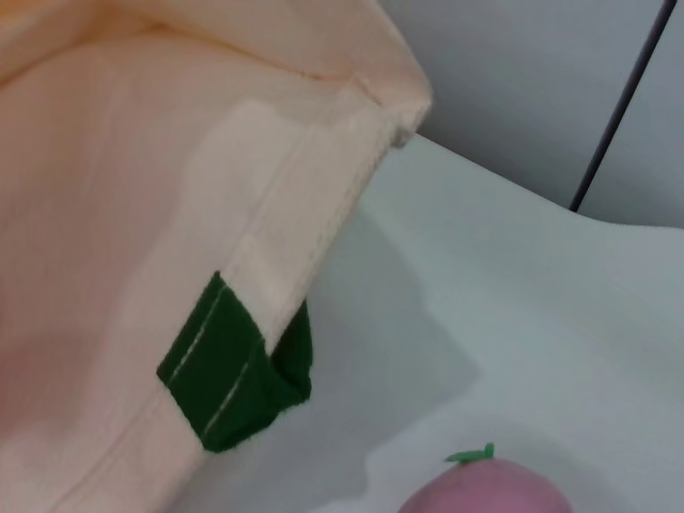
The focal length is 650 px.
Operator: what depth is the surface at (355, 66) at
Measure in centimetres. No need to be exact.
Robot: 17 cm
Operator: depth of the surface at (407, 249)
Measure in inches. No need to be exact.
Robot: 11 in
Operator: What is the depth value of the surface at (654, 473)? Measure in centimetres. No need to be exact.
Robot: 22 cm
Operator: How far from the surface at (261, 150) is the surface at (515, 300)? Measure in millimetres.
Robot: 125 mm
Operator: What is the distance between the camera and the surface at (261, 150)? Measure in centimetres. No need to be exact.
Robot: 19 cm
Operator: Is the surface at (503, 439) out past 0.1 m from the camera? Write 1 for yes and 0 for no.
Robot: 1
